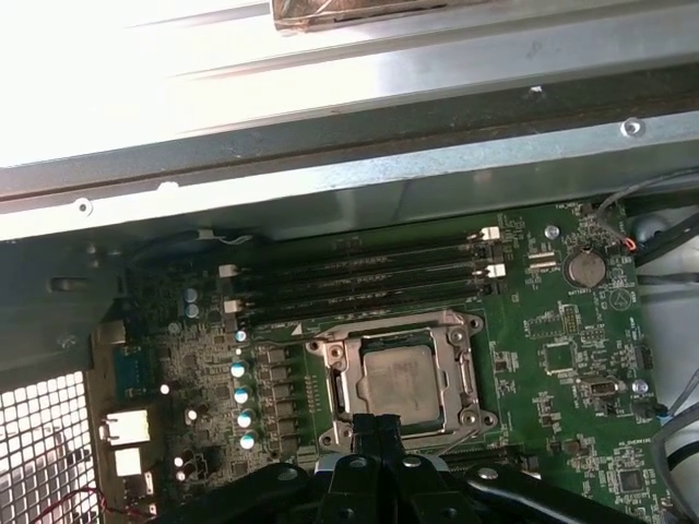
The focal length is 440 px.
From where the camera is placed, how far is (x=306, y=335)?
0.835 ft

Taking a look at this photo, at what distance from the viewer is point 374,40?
284 mm

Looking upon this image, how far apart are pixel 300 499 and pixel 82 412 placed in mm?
171

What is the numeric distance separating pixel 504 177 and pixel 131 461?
233 mm

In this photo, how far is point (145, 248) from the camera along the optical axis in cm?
20.7

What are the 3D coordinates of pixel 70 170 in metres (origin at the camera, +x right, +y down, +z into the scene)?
(-0.071, -0.025, 0.110)

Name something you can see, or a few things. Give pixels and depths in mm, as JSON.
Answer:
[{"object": "coin battery", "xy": [587, 268], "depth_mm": 243}]

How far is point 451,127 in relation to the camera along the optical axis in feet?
0.347

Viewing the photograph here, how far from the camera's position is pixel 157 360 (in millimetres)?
258

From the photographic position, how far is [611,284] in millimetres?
248

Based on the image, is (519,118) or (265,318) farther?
(265,318)

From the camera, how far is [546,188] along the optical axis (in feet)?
0.685

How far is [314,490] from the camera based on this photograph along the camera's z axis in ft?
0.343

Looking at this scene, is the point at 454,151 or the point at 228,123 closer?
the point at 454,151

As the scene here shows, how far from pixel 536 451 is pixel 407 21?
0.278 metres

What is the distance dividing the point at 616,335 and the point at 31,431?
0.299 meters

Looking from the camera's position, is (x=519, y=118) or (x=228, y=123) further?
(x=228, y=123)

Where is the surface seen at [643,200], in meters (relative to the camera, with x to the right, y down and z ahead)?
(0.180, -0.040, 0.260)
